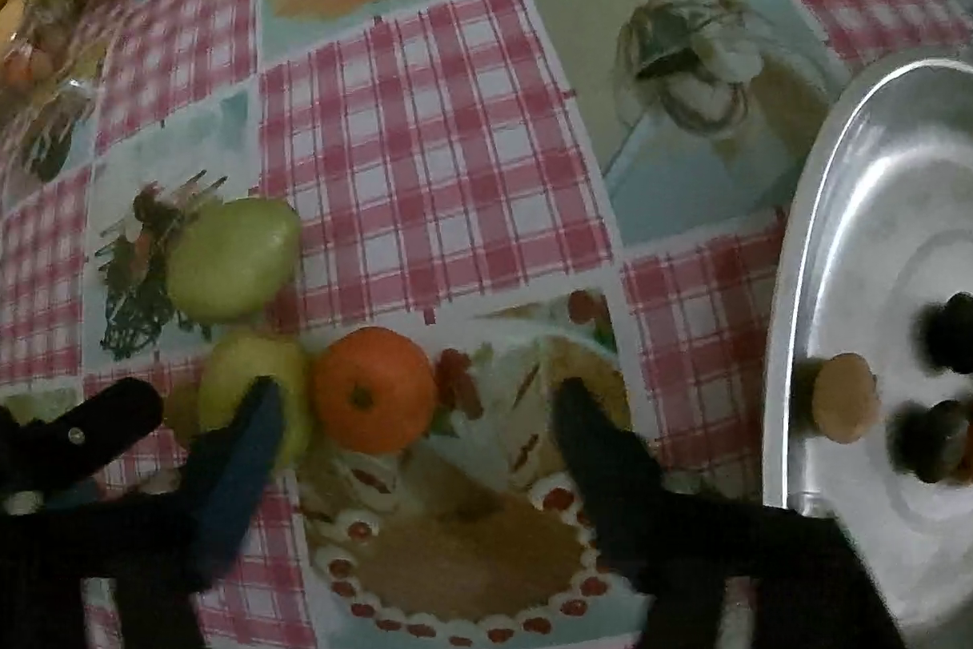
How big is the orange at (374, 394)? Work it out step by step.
True span ≈ 3.6 cm
Opposite edges: (366, 327), (382, 455)
Span in the image = √((382 - 366)² + (455 - 327)²) = 129 px
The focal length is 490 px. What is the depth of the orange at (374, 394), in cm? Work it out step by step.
Distance = focal length × true span / span in the image = 490 × 3.6 / 129 = 13.7 cm
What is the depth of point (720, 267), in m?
0.133
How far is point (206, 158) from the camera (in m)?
0.209
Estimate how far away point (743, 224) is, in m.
0.133
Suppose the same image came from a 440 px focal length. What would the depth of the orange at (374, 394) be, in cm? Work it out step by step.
Distance = focal length × true span / span in the image = 440 × 3.6 / 129 = 12.3 cm
